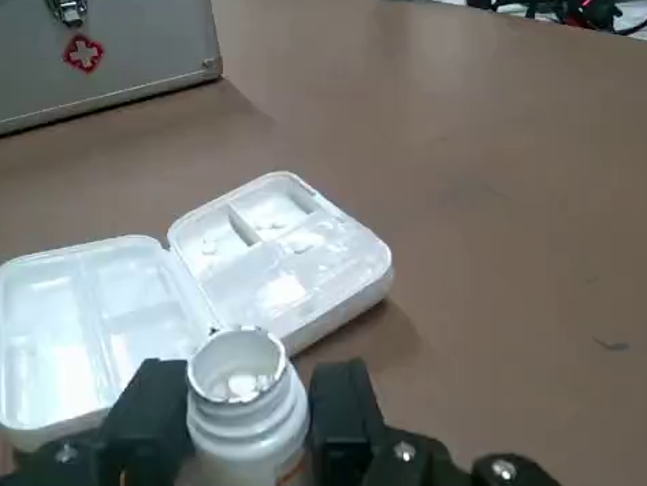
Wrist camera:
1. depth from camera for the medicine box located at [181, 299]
Around 22.4 centimeters
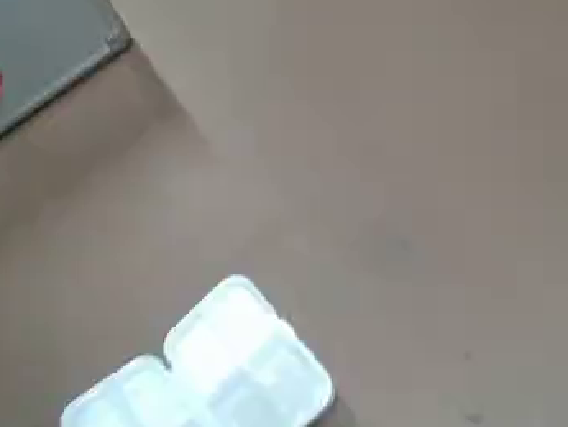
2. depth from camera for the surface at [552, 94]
Around 45.7 centimeters
